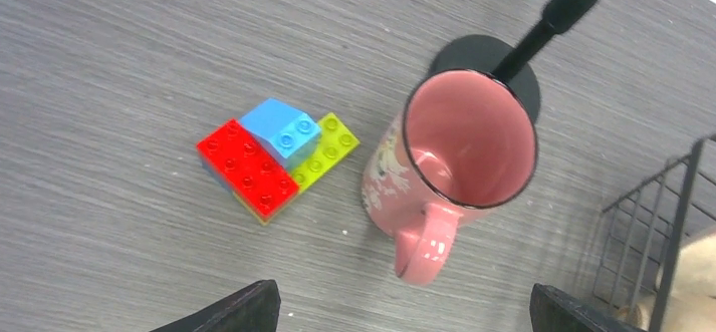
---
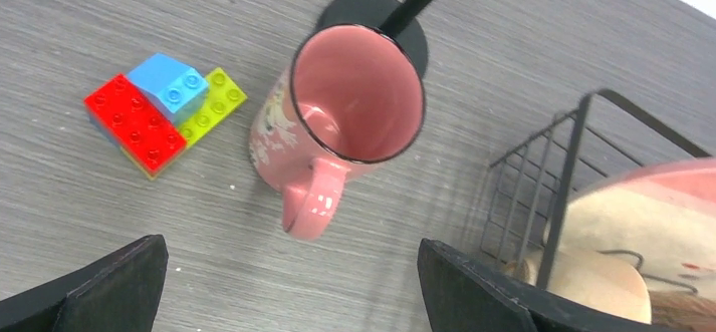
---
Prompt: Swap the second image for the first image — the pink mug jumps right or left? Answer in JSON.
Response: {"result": "right"}

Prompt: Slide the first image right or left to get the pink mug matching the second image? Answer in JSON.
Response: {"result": "left"}

